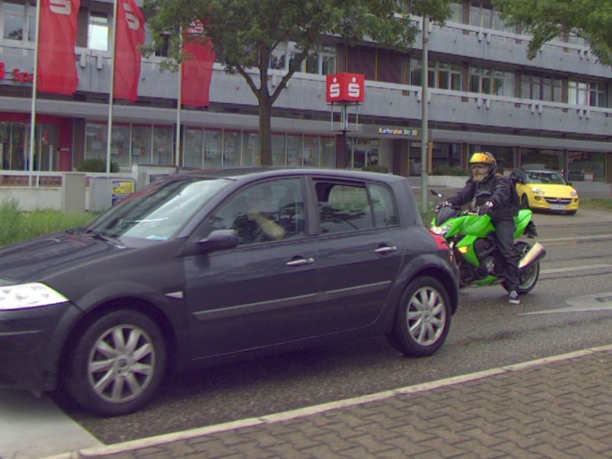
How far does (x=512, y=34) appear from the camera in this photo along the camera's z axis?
4753 cm

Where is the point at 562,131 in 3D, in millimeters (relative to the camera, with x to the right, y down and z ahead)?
(17517, -6687, 51468)

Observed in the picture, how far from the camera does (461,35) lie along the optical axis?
4275 cm

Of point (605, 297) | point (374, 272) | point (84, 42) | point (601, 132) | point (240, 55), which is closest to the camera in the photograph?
point (374, 272)

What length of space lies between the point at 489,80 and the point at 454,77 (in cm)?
554

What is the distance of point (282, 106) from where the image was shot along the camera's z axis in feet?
121

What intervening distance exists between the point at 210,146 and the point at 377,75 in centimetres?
1165

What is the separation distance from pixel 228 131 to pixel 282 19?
19941 millimetres

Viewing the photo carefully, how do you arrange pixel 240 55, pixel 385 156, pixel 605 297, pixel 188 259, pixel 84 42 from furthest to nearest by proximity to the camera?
1. pixel 385 156
2. pixel 84 42
3. pixel 240 55
4. pixel 605 297
5. pixel 188 259

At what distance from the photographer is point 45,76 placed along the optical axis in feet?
64.8

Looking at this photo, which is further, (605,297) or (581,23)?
(581,23)

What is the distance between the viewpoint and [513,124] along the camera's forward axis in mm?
48318

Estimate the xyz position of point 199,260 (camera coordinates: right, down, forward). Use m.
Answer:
(-0.67, 0.19, 4.37)

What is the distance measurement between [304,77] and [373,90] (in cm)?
391

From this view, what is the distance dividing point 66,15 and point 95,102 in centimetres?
919

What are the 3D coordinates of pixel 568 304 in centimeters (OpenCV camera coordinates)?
(271, 73, 800)

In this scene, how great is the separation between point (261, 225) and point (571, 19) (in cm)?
2750

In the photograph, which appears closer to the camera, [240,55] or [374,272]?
[374,272]

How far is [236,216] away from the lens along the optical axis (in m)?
5.73

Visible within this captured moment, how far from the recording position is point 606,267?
11337mm

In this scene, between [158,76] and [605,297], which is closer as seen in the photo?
[605,297]

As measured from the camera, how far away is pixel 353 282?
5.29 meters

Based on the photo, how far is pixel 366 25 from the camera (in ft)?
54.8
